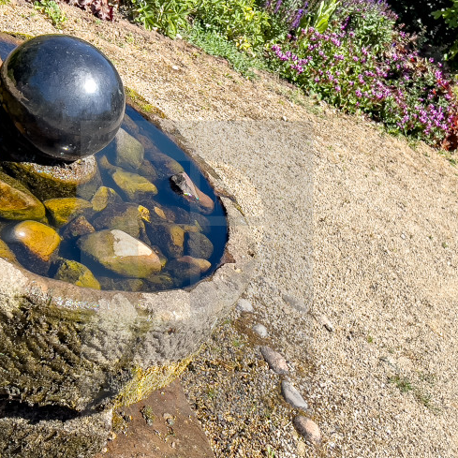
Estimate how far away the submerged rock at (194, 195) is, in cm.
305.7
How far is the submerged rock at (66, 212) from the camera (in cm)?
260.2
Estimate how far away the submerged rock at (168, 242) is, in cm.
276.4
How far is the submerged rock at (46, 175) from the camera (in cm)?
267.2
